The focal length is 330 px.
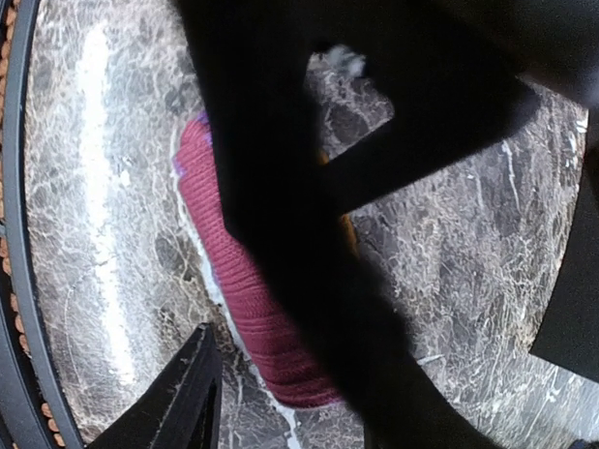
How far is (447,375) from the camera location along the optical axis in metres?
0.160

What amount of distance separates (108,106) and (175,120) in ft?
0.086

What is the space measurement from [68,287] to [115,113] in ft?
0.219

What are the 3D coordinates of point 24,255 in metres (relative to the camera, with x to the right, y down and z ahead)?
(-0.103, 0.012, 0.094)

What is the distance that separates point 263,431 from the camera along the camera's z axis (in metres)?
0.129

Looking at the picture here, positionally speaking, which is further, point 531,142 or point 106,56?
point 531,142

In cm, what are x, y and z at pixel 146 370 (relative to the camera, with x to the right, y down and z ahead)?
(-6.0, 5.7, 11.2)

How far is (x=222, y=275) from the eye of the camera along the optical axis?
0.318ft

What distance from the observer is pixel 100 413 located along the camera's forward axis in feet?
0.347

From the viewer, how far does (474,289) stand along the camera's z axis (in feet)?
0.525

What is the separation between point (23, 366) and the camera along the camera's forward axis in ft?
0.312

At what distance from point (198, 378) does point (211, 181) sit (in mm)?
56

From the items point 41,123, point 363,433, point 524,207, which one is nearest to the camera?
point 41,123

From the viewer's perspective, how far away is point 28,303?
9.5cm

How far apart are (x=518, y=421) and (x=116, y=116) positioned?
32.9 centimetres

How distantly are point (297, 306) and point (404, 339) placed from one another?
84 mm

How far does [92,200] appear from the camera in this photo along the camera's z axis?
0.102m

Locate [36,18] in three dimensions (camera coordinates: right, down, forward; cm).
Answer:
(-10.6, -8.4, 8.6)

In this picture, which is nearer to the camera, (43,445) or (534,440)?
(43,445)

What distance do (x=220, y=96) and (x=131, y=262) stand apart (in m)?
0.074

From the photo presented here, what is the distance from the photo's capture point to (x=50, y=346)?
3.89 inches

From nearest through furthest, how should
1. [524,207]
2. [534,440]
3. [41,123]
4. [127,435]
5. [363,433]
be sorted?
1. [127,435]
2. [41,123]
3. [363,433]
4. [524,207]
5. [534,440]

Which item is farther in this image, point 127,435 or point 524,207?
point 524,207
